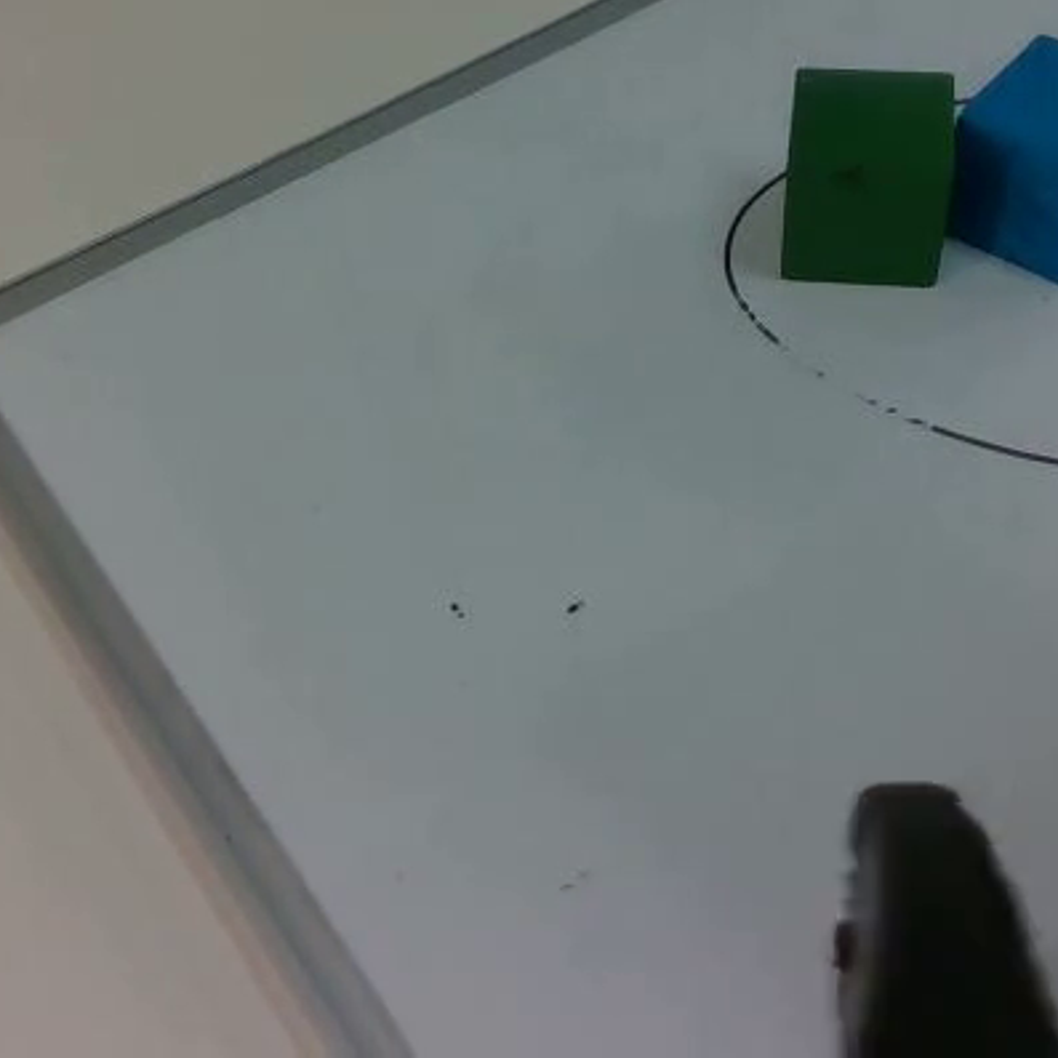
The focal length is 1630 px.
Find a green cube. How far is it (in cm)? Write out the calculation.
Position in the image: (870, 131)
Edge pixels: (863, 284), (875, 74)
Size in the image = √((875 - 863)² + (284 - 74)²) = 210 px
Real size ≈ 6.6 cm
Distance = focal length · real size / size in the image = 1630 · 6.6 / 210 = 51.2 cm
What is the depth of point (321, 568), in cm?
47.6
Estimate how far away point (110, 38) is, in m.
0.659
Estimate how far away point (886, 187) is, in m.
0.505
